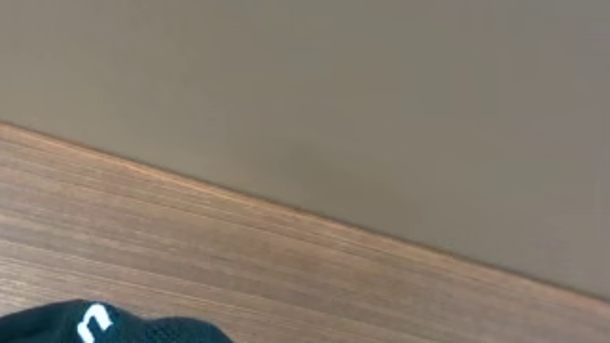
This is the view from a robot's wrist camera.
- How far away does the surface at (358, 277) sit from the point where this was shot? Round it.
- 21 inches
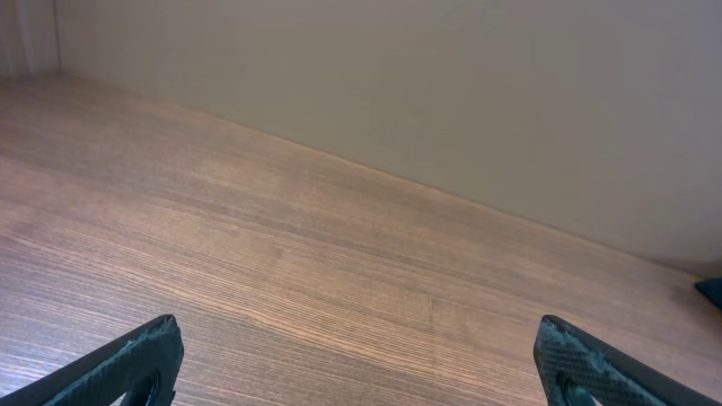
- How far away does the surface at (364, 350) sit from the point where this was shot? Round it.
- 12 inches
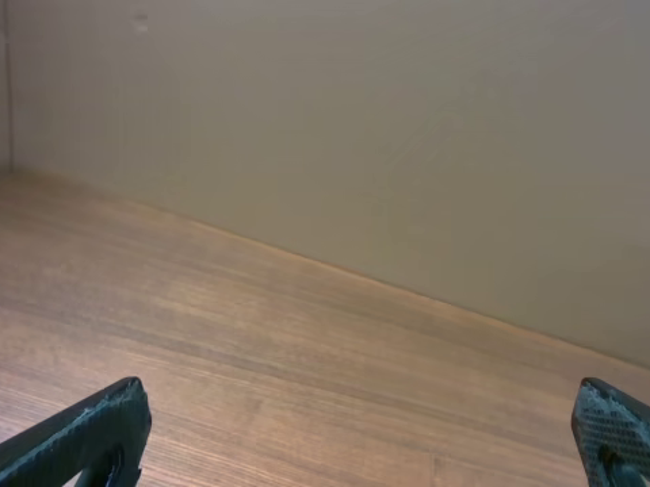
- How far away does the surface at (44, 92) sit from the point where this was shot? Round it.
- 24 inches
